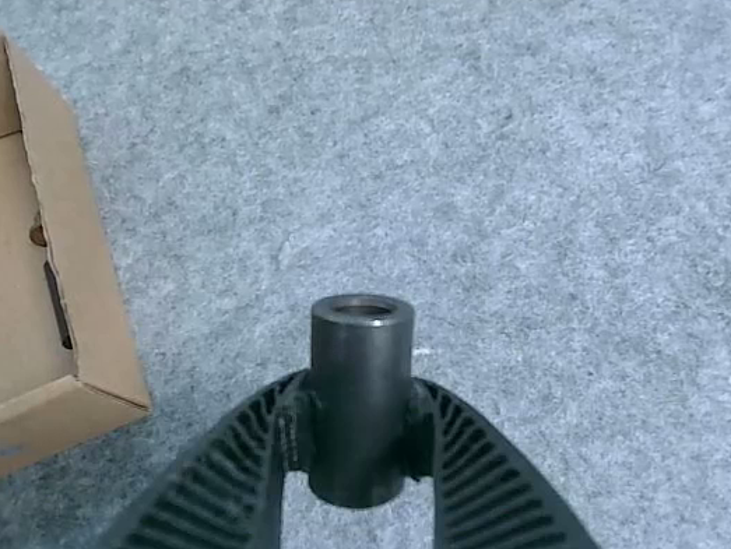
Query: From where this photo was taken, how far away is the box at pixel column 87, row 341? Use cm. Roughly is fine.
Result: Approximately 21 cm.
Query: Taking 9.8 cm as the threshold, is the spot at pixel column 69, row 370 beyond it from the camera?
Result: yep
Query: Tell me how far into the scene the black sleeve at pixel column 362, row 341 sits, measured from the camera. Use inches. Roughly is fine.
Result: Its depth is about 4 in.
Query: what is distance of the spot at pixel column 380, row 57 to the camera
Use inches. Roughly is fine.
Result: It's roughly 11 in from the lens.
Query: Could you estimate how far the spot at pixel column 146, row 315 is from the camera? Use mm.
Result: 252 mm, roughly.
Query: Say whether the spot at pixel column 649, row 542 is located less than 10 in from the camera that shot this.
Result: yep
